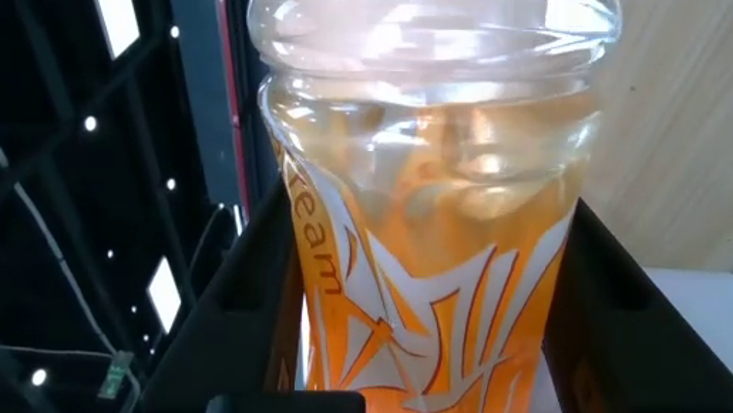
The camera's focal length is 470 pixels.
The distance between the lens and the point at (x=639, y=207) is 214 mm.
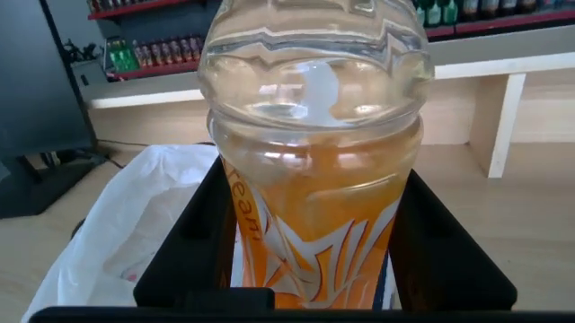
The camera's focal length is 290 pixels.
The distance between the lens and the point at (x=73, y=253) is 363 mm.
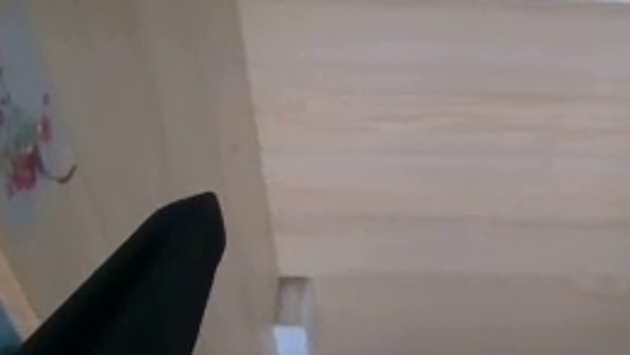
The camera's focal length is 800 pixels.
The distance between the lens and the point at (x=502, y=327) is 1186 mm.
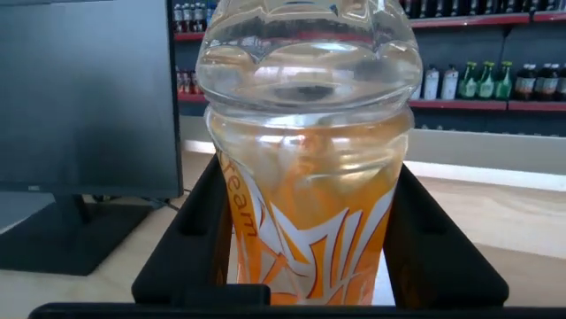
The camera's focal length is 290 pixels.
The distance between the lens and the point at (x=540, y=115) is 1505 mm.
